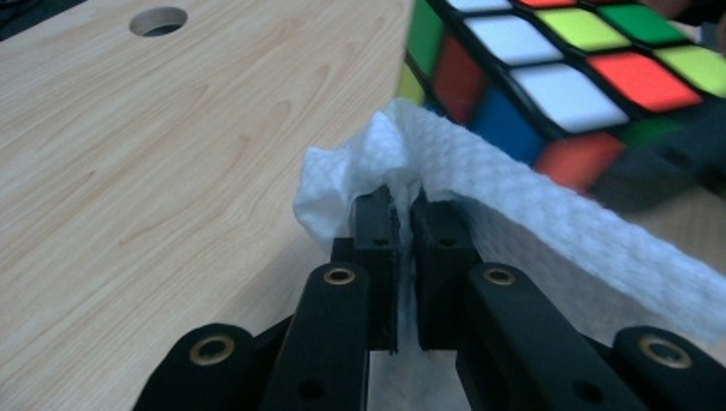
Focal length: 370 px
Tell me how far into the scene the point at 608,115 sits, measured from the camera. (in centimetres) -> Approximately 6.3 cm.
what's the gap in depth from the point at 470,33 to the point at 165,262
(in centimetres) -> Approximately 12.0 cm.
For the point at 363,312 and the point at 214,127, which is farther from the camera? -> The point at 214,127.
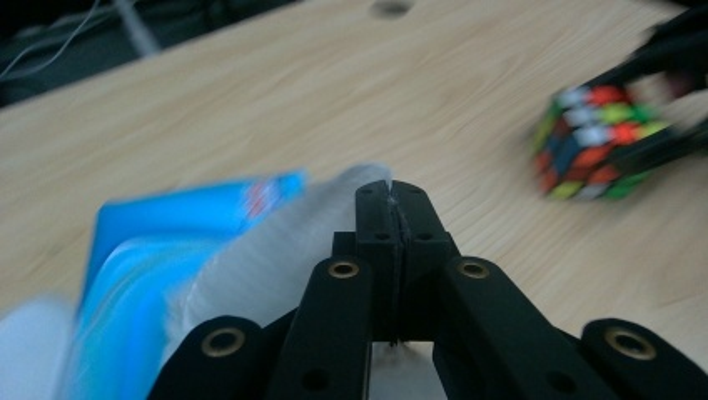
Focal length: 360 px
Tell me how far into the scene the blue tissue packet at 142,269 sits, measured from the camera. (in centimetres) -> Approximately 16.3 cm.
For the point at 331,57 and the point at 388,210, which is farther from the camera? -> The point at 331,57.
